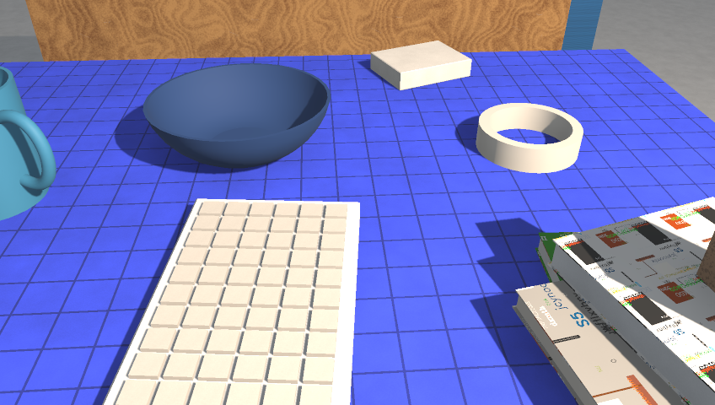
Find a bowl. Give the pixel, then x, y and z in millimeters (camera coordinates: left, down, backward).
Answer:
(238, 113), at (120, -90, -605)

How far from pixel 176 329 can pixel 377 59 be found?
0.45m

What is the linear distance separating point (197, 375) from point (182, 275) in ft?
0.28

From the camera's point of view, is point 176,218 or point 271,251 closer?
point 271,251

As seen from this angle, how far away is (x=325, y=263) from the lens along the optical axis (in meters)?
0.40

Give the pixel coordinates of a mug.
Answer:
(21, 153)

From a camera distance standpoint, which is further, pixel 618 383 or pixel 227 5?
pixel 227 5

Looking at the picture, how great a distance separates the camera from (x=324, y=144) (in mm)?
574

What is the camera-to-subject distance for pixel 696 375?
0.29 metres

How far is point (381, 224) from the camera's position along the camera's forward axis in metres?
0.47

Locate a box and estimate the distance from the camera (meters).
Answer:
[420, 64], 0.686 meters

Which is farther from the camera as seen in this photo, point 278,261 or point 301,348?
point 278,261

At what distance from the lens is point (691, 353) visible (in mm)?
297

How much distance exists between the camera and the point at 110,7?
0.94 metres

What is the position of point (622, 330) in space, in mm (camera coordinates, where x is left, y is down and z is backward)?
(-147, 71, -332)

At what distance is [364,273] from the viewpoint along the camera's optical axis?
0.42 meters

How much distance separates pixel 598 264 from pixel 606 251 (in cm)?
1.6

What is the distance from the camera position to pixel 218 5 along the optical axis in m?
0.94

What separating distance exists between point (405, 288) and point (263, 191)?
16.4 cm

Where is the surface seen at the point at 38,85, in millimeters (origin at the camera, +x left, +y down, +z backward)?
(365, -134, -687)
